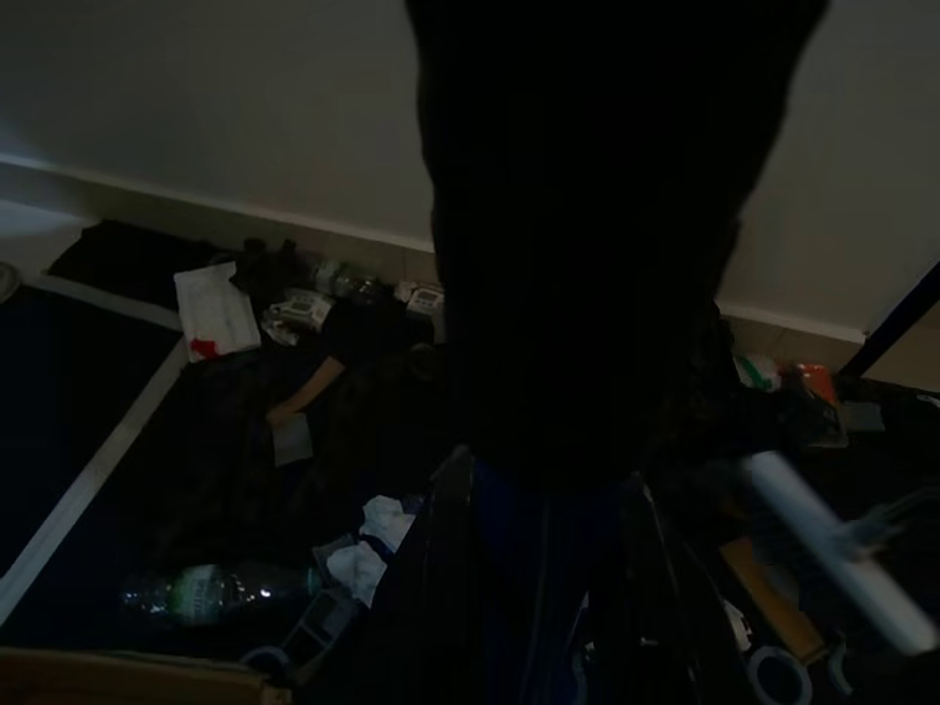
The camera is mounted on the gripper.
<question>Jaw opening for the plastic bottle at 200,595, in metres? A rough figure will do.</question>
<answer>0.06 m</answer>
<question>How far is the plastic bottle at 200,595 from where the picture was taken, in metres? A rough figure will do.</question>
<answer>0.61 m</answer>
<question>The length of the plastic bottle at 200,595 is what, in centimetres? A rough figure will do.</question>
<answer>20 cm</answer>
